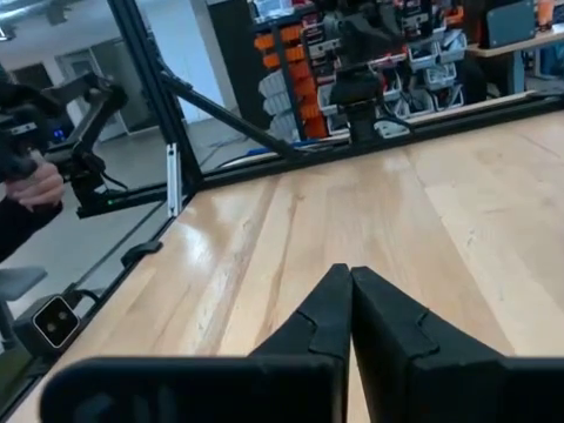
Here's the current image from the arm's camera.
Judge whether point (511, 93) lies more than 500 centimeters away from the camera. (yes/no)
No.

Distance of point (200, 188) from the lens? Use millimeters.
781 millimeters.

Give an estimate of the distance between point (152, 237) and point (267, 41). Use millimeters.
2060 millimeters.

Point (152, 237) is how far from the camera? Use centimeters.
61.9 centimeters.

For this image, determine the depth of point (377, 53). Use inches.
18.3 inches.

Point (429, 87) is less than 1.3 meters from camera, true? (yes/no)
No.

